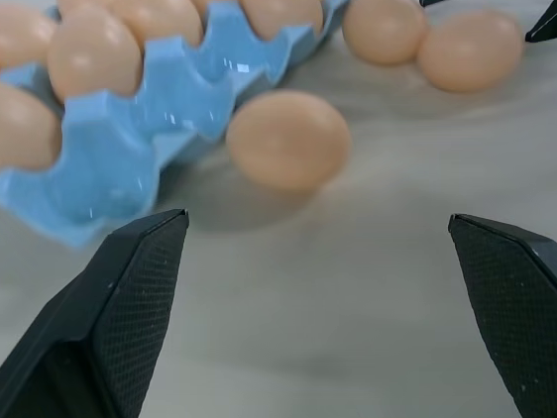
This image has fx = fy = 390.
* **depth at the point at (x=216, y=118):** 17 cm
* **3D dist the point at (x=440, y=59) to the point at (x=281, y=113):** 11 cm
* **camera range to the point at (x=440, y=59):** 20 cm
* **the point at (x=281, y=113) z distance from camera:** 15 cm
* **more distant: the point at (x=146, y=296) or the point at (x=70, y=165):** the point at (x=70, y=165)
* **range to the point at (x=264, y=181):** 16 cm
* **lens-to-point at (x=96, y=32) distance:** 17 cm
